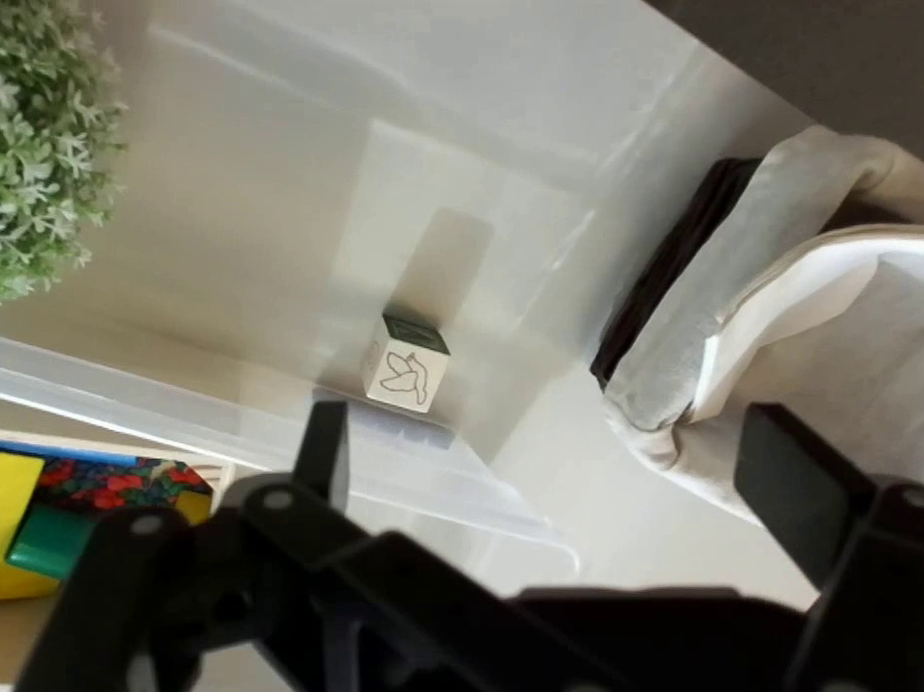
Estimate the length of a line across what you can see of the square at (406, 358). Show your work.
True size ≈ 3.9 cm
Endpoints: (392, 404), (417, 324)
Apparent size = √((417 - 392)² + (404 - 324)²) = 84 px
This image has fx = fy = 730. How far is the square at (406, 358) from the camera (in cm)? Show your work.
Depth = focal length · true size / apparent size = 730 · 3.9 / 84 = 33.9 cm
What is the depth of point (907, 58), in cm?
106.7
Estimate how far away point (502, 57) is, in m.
0.307
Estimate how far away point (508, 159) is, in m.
0.325
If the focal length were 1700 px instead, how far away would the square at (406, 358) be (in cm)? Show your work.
Depth = focal length · true size / apparent size = 1700 · 3.9 / 84 = 78.9 cm
